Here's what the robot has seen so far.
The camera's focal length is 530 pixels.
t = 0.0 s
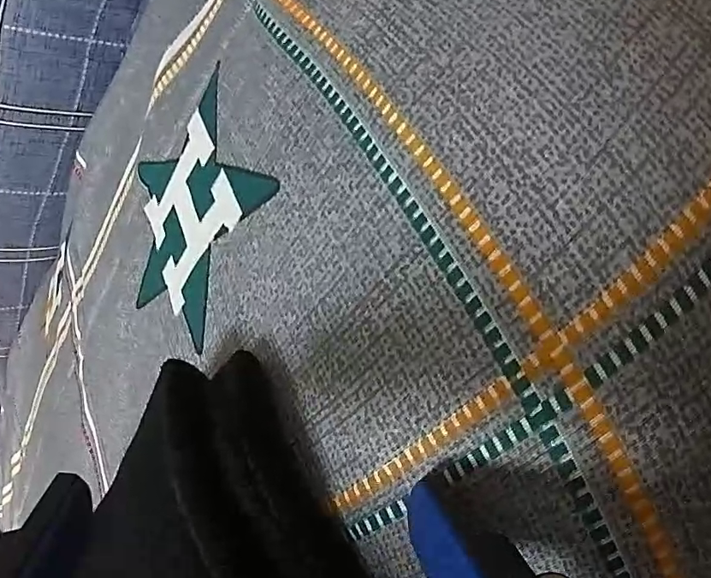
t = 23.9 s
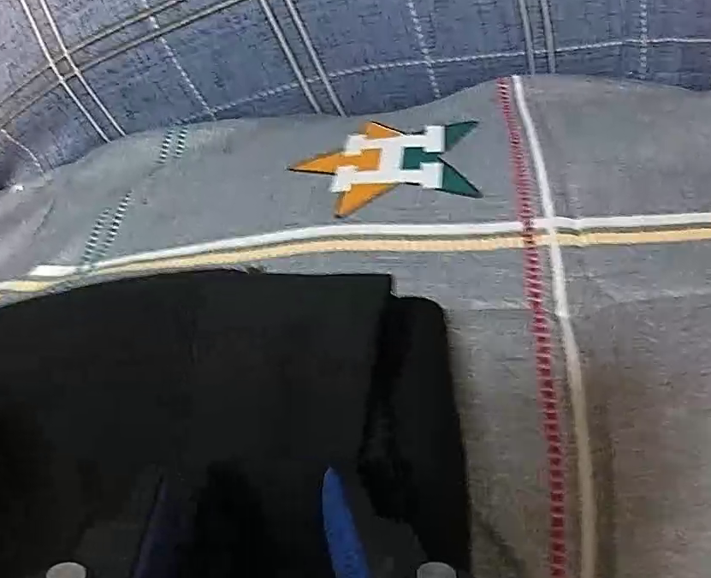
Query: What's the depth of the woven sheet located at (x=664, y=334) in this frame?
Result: approximately 0.181 meters
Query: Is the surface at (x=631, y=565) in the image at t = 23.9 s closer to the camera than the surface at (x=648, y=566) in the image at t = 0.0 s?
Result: no
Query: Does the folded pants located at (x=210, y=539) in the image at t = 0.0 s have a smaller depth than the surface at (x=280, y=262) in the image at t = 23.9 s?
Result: yes
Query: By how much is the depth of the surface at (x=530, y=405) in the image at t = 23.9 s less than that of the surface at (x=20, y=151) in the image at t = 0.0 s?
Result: 0.183 meters
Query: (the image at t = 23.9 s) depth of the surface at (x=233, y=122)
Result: approximately 0.354 meters
